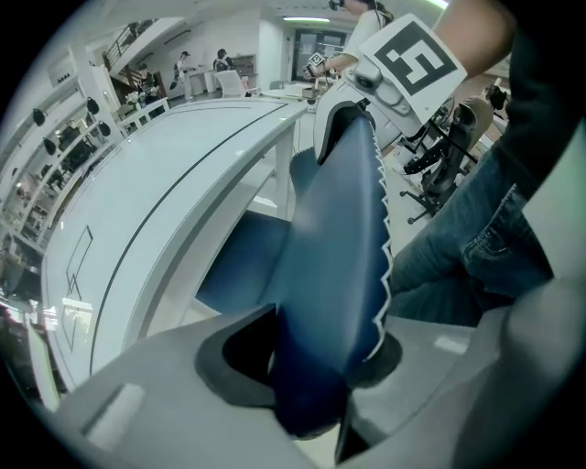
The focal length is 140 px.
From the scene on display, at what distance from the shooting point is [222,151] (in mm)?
158

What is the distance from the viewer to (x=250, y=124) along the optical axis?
0.672ft

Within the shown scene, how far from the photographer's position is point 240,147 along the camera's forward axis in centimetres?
16.3

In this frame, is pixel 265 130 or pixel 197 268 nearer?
pixel 265 130

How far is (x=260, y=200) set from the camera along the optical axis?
1103mm

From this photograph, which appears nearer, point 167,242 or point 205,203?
point 167,242

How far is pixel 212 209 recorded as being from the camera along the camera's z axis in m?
0.166

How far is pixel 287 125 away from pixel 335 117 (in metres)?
0.143

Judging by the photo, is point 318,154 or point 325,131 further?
point 318,154

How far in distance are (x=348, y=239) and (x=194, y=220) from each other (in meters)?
0.140

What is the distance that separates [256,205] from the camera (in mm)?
1073

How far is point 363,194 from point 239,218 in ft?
1.107

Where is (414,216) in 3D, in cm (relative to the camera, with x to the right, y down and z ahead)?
(128.0, -19.6, 118.8)

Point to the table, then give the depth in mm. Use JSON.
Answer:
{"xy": [182, 182], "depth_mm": 128}

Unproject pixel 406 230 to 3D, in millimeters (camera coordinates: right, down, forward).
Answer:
(1075, -44, 1098)

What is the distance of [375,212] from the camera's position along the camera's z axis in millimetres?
72

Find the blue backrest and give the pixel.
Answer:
(334, 256)

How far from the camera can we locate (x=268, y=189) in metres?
1.166

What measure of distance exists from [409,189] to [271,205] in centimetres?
170.5
